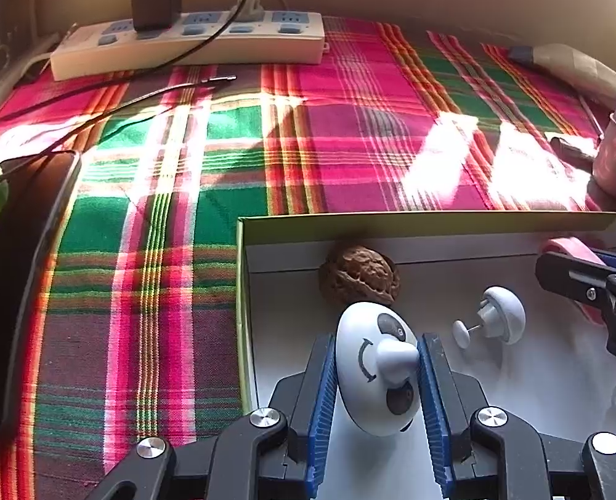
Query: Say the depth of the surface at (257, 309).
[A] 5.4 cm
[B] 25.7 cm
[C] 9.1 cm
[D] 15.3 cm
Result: [D]
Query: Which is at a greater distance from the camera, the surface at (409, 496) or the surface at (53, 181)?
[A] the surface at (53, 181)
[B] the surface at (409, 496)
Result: [A]
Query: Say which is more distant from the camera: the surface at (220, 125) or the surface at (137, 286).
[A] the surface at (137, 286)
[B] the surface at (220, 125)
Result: [B]
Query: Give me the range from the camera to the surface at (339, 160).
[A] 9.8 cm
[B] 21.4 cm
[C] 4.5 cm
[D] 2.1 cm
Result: [B]
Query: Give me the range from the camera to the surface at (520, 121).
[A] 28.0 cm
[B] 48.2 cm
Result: [A]
